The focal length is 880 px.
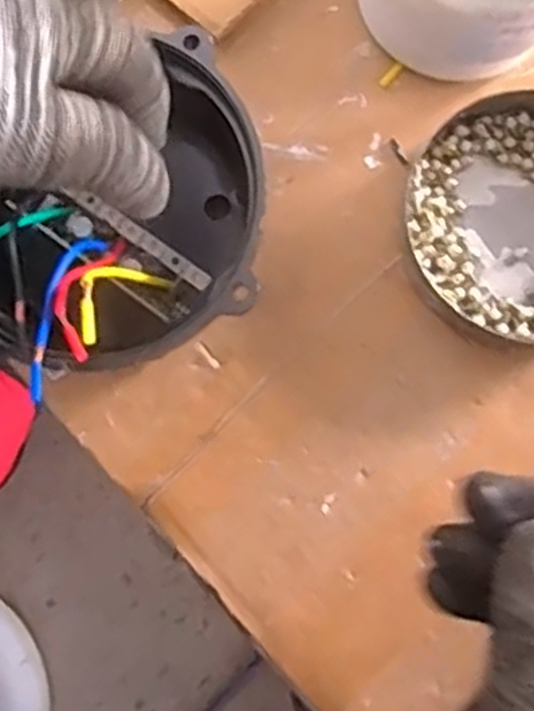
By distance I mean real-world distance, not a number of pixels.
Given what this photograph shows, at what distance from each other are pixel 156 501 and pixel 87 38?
0.214 metres

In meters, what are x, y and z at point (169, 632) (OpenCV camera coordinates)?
(-0.099, 0.274, 0.925)

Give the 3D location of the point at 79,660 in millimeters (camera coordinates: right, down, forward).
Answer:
(-188, 300, 919)

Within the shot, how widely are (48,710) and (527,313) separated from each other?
27.11 inches

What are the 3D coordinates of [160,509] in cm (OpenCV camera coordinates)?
(-4.6, 6.4, 38.2)

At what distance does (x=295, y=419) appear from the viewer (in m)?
0.379

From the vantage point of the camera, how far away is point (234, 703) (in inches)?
36.43

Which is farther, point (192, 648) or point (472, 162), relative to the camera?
point (192, 648)

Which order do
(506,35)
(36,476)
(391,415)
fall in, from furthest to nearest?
(36,476) > (391,415) > (506,35)

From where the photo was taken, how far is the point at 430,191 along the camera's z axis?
1.253 feet

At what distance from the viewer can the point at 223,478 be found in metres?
0.382

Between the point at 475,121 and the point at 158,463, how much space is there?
0.671ft

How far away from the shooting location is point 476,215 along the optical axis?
15.32 inches

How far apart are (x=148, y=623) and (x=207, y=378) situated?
0.605 m

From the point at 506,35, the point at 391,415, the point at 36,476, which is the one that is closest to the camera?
the point at 506,35

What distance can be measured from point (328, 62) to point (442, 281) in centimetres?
11.6

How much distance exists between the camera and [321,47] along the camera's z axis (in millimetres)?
400

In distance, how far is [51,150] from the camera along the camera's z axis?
219 mm

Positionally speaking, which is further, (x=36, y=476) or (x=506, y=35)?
(x=36, y=476)

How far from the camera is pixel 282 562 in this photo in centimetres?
38.0

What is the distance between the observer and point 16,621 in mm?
887

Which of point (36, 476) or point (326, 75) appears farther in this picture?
point (36, 476)

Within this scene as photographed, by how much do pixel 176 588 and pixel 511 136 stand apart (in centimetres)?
66.2
